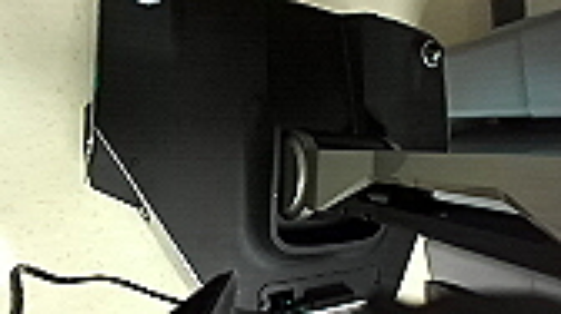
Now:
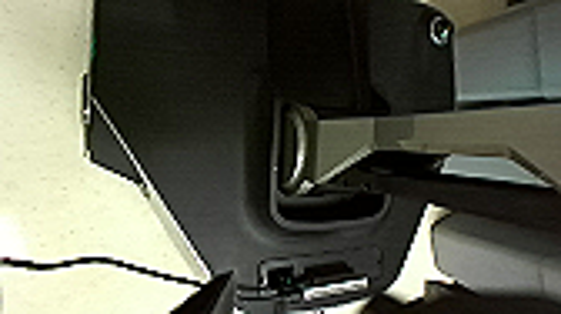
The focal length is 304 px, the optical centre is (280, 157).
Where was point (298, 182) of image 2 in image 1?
[298, 208]
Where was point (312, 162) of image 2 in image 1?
[312, 189]
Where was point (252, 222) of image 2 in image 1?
[252, 247]
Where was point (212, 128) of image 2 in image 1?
[212, 155]
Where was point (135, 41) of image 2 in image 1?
[137, 72]
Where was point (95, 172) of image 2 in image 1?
[92, 193]
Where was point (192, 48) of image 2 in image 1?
[192, 77]
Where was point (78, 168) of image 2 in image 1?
[75, 191]
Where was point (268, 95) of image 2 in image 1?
[268, 122]
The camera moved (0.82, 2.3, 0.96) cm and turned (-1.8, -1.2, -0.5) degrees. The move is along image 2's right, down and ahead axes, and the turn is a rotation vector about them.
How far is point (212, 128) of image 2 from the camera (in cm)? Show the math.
In image 1: (212, 155)
Lens distortion: small
Corrected for the turn = (212, 155) rotated by (1.8, 1.2, 0.5) degrees = (219, 145)
Shift in y = 145 - 128 = 17 px
Pixels from centre = 145 - 157 = -12 px
Depth = (focal length * move down - pixels from centre * move ahead) / shift = (304 * 2.3 - (-12) * 0.96) / 17 = (699.2 - (-11.52)) / 17 = 710.72 / 17 = 41.8 cm
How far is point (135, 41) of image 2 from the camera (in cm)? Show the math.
In image 1: (137, 72)
Lens distortion: small
Corrected for the turn = (137, 72) rotated by (1.8, 1.2, 0.5) degrees = (144, 61)
Shift in y = 61 - 41 = 20 px
Pixels from centre = 61 - 157 = -96 px
Depth = (focal length * move down - pixels from centre * move ahead) / shift = (304 * 2.3 - (-96) * 0.96) / 20 = (699.2 - (-92.16)) / 20 = 791.36 / 20 = 39.6 cm
